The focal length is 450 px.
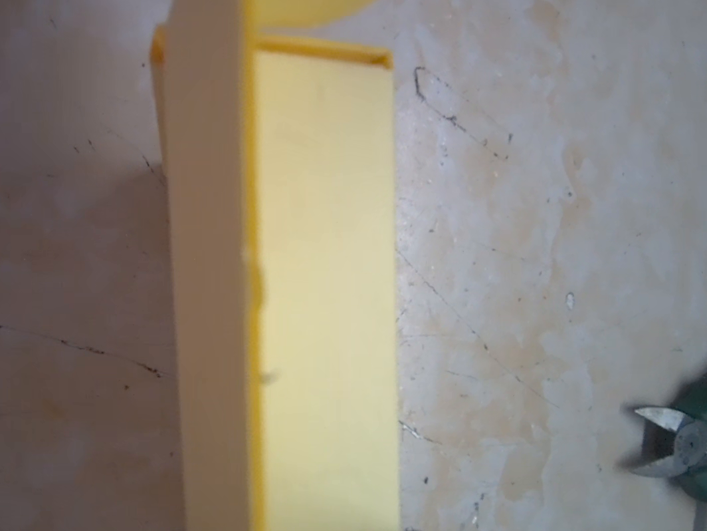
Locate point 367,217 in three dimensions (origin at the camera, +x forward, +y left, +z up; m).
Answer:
(0.076, -0.002, 0.007)

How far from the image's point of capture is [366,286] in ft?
0.248

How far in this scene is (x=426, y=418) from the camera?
8.09 inches

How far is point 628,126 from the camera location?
0.253 metres

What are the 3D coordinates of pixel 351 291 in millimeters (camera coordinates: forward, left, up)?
(74, 1, -4)

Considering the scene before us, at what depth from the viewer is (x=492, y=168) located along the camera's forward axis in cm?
21.9

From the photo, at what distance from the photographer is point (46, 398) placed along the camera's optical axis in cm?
14.4

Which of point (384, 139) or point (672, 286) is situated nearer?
point (384, 139)

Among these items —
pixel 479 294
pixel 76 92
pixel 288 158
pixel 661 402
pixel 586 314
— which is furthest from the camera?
pixel 661 402

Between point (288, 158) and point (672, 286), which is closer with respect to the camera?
point (288, 158)

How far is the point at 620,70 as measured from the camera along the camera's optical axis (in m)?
0.250

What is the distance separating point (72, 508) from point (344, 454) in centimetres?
13.6

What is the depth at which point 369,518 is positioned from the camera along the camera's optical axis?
0.076 metres

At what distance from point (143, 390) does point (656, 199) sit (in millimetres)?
267

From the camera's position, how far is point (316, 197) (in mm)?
70

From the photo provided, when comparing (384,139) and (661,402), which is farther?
(661,402)

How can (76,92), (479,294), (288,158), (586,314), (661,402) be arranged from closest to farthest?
1. (288,158)
2. (76,92)
3. (479,294)
4. (586,314)
5. (661,402)

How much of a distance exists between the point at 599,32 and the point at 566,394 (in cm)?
16.6

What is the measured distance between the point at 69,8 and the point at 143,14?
0.079 feet

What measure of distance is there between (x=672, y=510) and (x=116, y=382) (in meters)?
0.302

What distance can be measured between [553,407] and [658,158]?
0.134 m

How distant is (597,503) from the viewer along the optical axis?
24.6 cm

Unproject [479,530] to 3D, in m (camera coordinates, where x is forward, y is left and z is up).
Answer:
(0.217, -0.060, -0.120)
